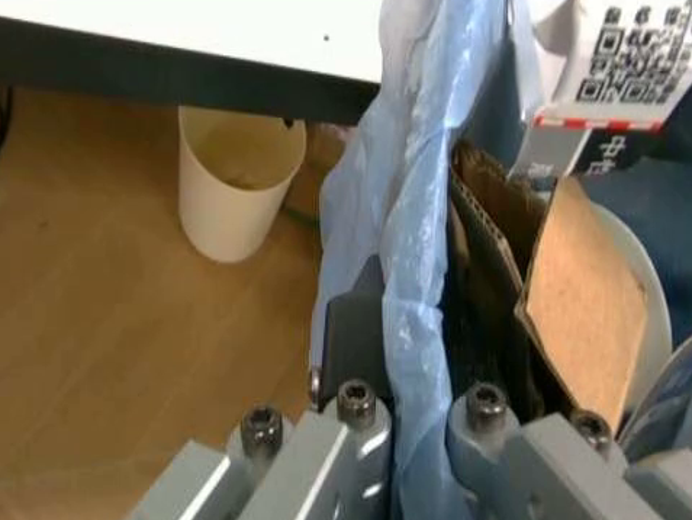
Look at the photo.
Q: Which sits in front relative to the camera, the point at (209, 259) or the point at (26, 374)?
A: The point at (26, 374)
Q: At what distance from the camera does the point at (177, 74) appear?
A: Approximately 0.195 metres
Q: Depth estimate for the point at (258, 183), please.
A: Approximately 1.020 metres
Q: distance camera the point at (250, 331)
A: Approximately 0.965 metres
Q: How far back from the lens is the point at (135, 262)?
A: Approximately 0.926 metres
Q: So how far is the point at (100, 114) from the point at (209, 259)?
A: Approximately 0.327 metres
Q: Estimate the distance that separates the point at (135, 262) and the point at (250, 331).
A: Approximately 0.245 metres
Q: Please estimate how far the point at (258, 183) lies from the point at (26, 374).
A: Approximately 0.497 metres
